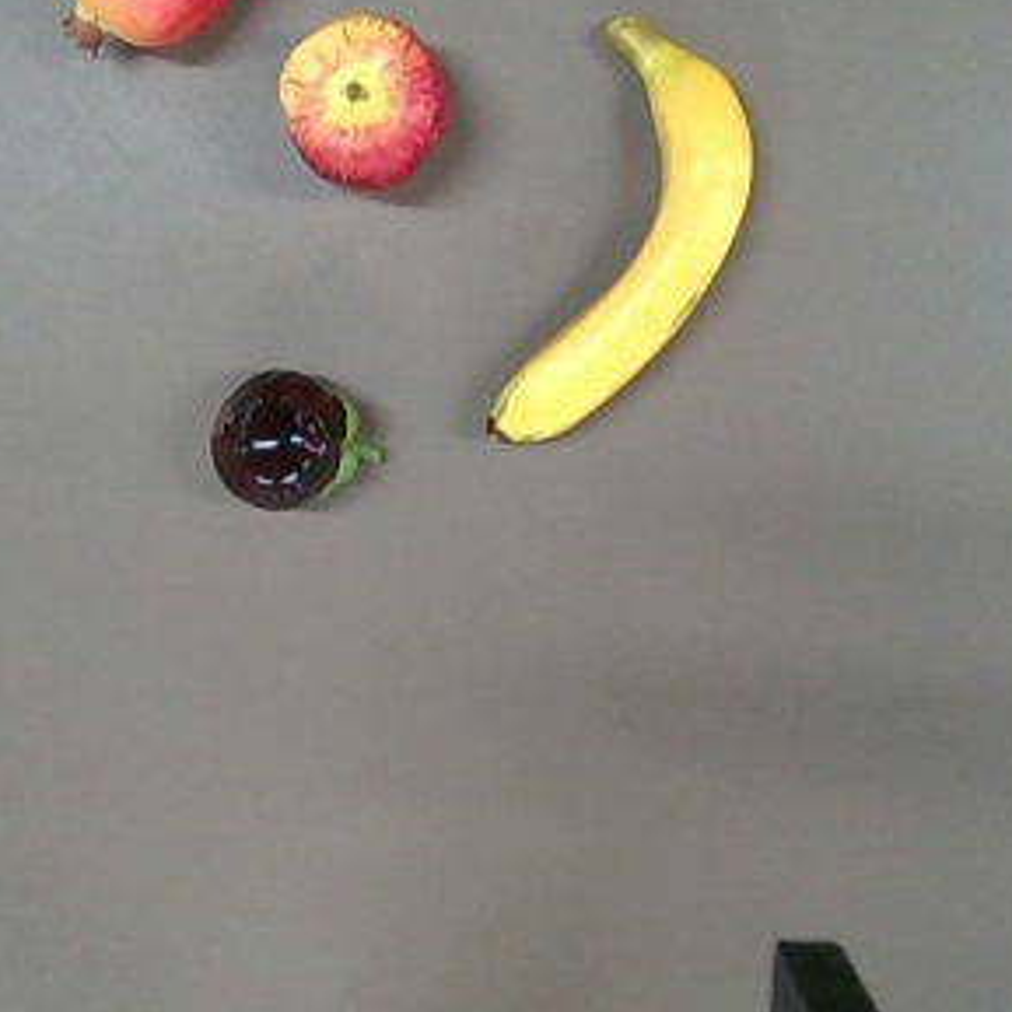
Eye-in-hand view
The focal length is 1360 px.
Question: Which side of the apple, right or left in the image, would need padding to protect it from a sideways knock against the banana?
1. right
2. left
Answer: 1.

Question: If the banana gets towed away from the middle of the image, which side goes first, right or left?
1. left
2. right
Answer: 2.

